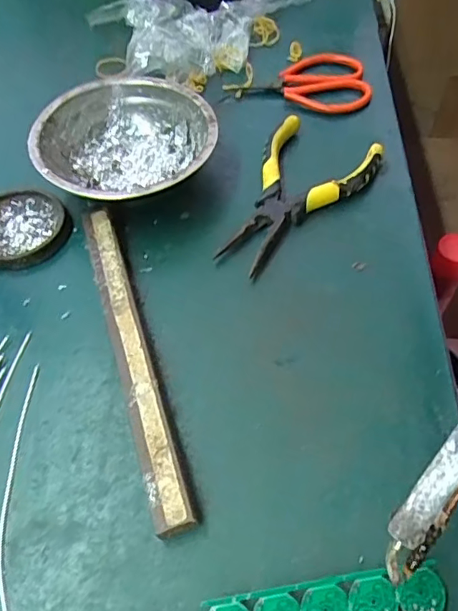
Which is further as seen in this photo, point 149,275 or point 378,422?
point 149,275

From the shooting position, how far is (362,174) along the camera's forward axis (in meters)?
0.37

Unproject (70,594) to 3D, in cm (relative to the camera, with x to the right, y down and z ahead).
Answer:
(-7.4, 13.6, 24.7)

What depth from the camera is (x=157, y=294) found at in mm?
343

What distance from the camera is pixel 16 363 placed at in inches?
12.49

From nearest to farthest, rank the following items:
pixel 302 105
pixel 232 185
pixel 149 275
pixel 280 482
1. pixel 280 482
2. pixel 149 275
3. pixel 232 185
4. pixel 302 105

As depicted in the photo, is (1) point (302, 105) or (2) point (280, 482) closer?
(2) point (280, 482)

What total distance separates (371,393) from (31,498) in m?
0.19

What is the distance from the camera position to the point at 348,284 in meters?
0.34

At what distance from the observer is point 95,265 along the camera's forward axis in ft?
1.11

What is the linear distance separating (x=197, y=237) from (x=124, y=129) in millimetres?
122

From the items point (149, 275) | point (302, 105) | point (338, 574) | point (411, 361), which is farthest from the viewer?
point (302, 105)

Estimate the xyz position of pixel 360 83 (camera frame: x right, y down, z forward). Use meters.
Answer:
(0.111, -0.188, 0.434)

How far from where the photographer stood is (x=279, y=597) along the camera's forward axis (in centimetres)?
23.3

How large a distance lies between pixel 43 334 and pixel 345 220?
219 mm

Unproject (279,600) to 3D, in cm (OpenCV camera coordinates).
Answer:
(2.3, 13.4, 23.2)

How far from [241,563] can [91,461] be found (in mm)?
96

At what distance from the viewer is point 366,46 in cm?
47.3

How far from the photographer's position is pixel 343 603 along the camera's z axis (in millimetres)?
230

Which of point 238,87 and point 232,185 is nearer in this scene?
point 232,185

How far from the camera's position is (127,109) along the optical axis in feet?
1.35

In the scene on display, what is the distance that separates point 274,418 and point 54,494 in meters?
0.12

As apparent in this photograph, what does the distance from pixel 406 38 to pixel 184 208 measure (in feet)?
1.90
